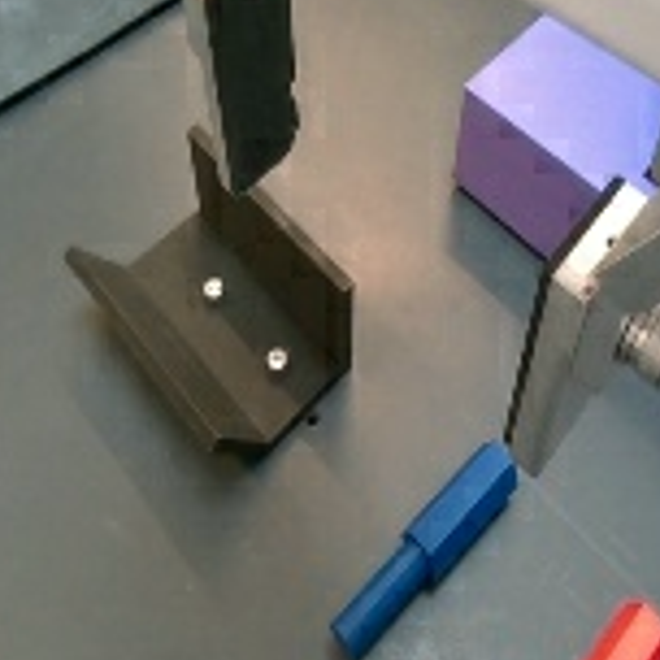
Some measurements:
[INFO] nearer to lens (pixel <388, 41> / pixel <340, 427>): Pixel <340, 427>.
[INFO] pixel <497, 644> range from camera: 0.283 m.
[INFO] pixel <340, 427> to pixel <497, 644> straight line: 0.108 m.
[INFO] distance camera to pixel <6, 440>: 0.335 m.
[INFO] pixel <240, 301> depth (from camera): 0.369 m.
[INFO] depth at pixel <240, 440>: 0.306 m.
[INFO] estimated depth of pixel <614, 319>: 0.108 m.
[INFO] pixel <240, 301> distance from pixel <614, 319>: 0.278 m.
